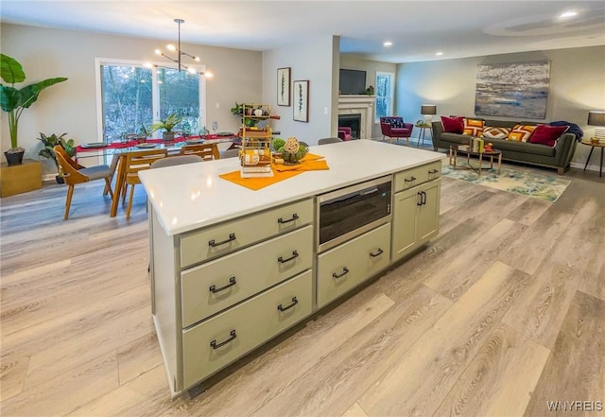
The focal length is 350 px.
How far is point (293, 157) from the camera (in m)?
2.436
